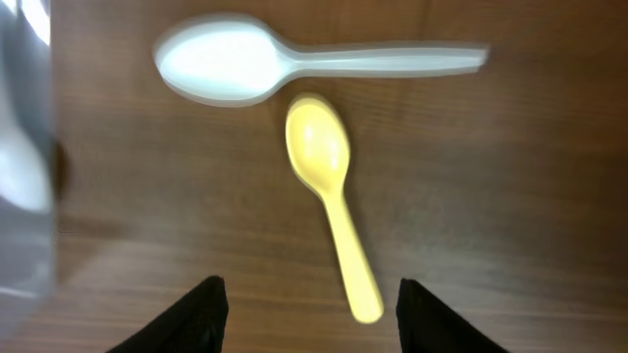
Is my end effector aligned on the translucent white handle at pixel (391, 62) inside 0.05 m? Answer yes or no.
Answer: no
Is the white spoon at pixel (228, 62) leftward or rightward of the gripper?
Answer: left
What vertical correction in the tool frame aligns the tool tip with the white spoon at pixel (228, 62)? Round it.
Answer: up: 0.06 m
Estimate how much forward motion is left before the fingertips draw even with the translucent white handle at pixel (391, 62). Round it.
Answer: 0.11 m
